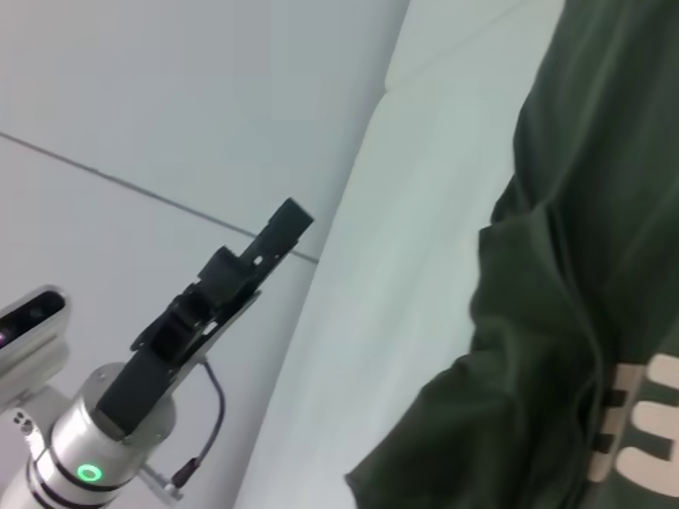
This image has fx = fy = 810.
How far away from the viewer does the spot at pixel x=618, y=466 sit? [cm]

34.8 cm.

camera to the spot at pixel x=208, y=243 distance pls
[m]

0.921 m.

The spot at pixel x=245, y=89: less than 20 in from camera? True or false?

False.

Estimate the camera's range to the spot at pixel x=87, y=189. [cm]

88.9 cm.

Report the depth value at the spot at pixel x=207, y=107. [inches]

36.5 in.

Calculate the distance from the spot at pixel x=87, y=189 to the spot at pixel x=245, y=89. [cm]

20.8 cm.

